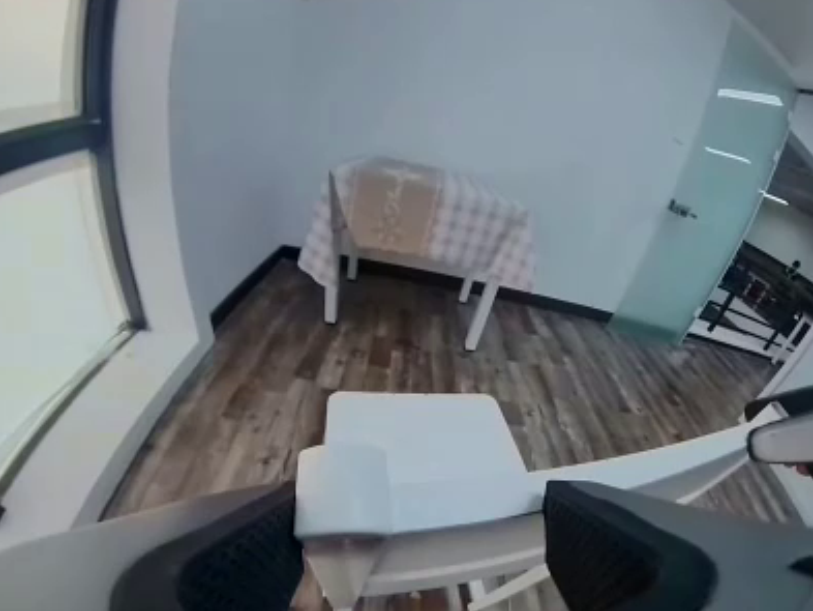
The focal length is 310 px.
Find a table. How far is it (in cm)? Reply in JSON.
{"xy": [416, 208], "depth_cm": 114.4}
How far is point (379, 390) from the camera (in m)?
1.240
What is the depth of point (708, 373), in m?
2.079
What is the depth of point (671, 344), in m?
2.303
